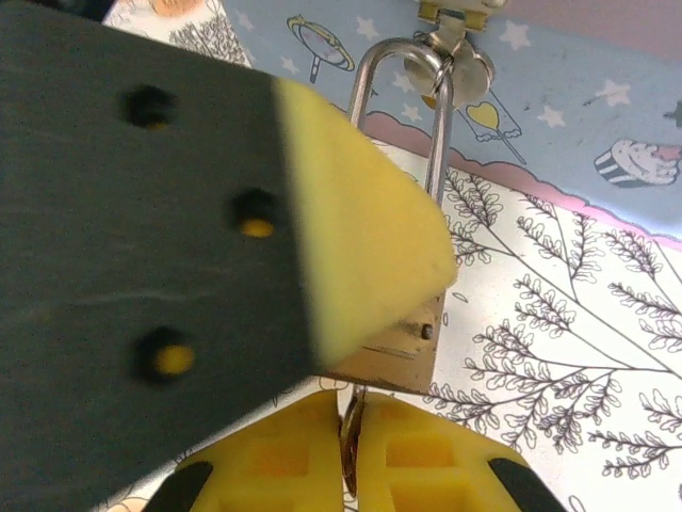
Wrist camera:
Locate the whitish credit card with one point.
Not found

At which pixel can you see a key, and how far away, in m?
(348,419), 0.080 meters

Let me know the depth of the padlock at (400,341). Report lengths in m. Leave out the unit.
0.071

